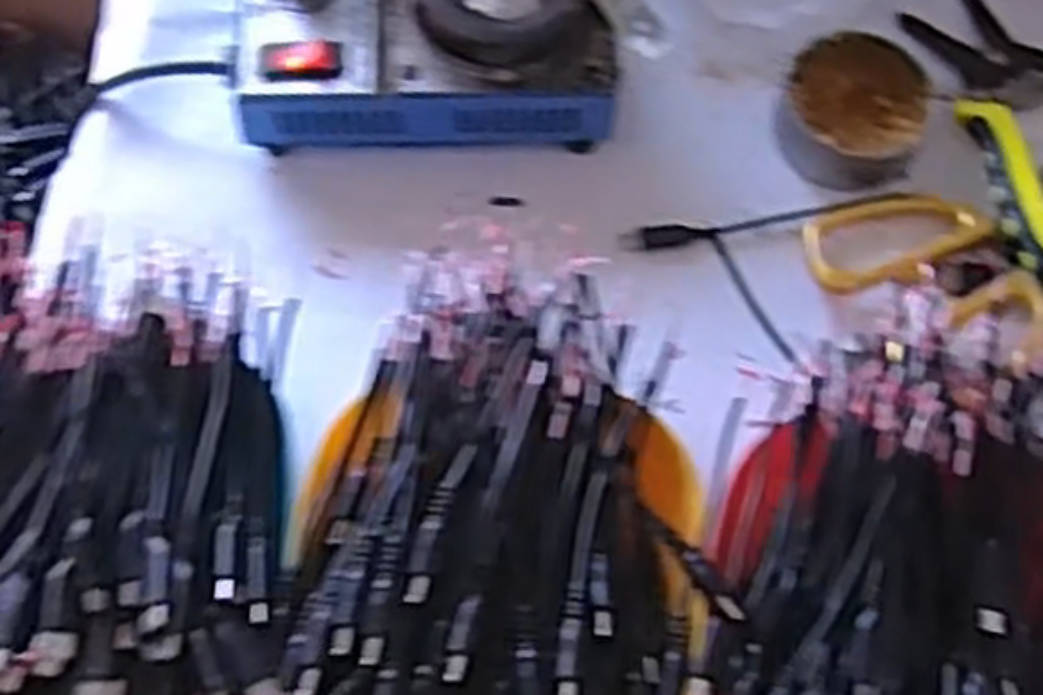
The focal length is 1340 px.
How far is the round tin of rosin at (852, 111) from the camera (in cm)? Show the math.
Edges: (852, 31), (852, 192)
True size ≈ 6.8 cm
Apparent size = 192 - 31 = 161 px
Distance from the camera = focal length * true size / apparent size = 1340 * 6.8 / 161 = 56.6 cm
